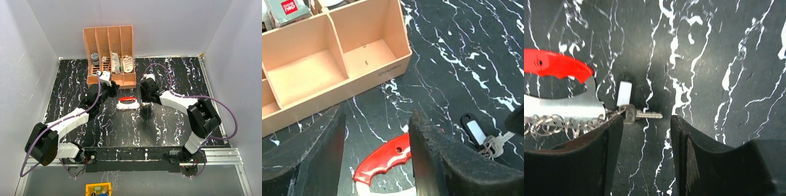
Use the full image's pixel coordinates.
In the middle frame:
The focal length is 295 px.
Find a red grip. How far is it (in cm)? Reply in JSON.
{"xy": [383, 160], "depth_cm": 32.0}
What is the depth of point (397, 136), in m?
0.34
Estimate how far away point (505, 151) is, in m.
0.35
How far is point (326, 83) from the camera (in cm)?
33.7
